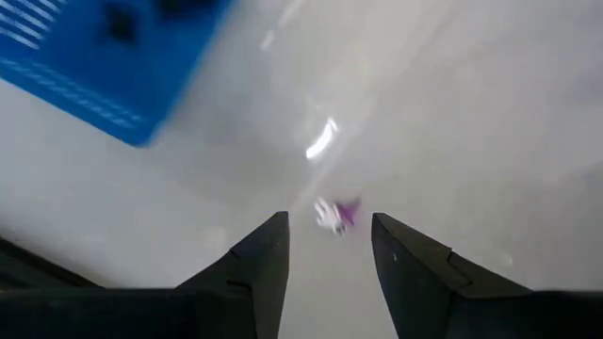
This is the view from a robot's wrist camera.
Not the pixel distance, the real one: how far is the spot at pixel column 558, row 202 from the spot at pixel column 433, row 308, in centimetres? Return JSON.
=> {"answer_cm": 33.8}
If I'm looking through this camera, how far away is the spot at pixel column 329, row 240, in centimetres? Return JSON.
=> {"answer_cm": 26.5}
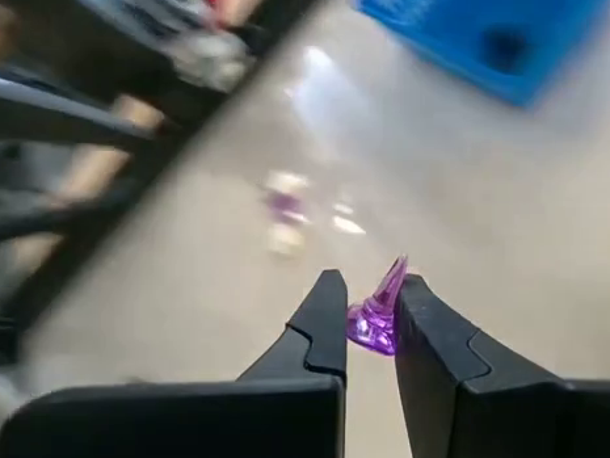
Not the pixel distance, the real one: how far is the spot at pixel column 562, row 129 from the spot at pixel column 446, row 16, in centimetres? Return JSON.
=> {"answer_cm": 13.9}
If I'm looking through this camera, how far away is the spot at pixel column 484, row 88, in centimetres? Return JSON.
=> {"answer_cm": 27.4}
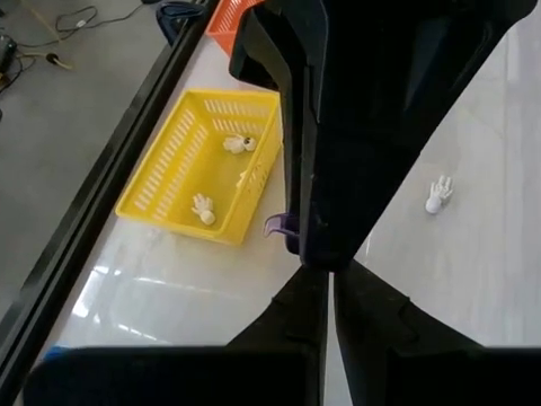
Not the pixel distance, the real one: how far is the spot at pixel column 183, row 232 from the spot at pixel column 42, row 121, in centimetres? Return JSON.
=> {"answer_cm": 226.6}
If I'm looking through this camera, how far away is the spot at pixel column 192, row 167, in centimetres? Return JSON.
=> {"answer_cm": 39.6}
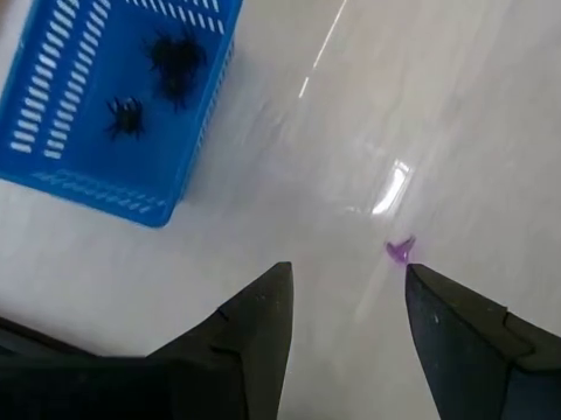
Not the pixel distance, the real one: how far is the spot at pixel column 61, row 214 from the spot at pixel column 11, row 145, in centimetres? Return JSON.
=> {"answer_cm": 6.4}
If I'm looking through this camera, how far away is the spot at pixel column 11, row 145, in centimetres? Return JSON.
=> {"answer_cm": 24.6}
